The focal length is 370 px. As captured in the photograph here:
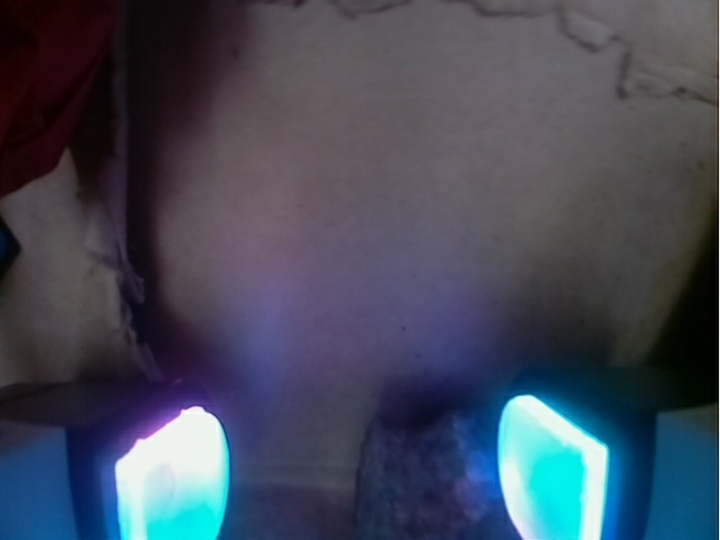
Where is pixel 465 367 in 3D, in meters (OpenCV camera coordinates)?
(0.024, 0.018, 0.073)

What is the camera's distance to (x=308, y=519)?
0.286 feet

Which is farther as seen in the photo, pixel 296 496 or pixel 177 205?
pixel 296 496

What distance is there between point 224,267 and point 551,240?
5.8 centimetres

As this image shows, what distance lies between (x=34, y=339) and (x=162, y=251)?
3.7 centimetres

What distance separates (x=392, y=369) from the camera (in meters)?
0.074

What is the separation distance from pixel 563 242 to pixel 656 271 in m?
0.020

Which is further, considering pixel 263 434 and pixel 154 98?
pixel 263 434

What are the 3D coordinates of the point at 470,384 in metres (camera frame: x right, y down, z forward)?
(0.026, 0.022, 0.074)

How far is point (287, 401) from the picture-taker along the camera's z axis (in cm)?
7.7

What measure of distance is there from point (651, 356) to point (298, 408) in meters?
0.074

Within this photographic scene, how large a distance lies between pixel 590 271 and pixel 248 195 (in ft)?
0.205

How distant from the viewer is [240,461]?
0.270ft

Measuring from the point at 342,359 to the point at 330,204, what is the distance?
0.030 meters

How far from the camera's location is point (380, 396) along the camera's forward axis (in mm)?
76

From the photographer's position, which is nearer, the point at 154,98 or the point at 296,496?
the point at 154,98

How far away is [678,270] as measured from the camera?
6.5cm

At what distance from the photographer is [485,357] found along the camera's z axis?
7.2cm

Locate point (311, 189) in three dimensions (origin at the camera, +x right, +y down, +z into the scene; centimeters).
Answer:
(-0.5, -1.4, 6.2)

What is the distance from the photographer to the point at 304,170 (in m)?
0.061

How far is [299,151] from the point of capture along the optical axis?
2.38 inches
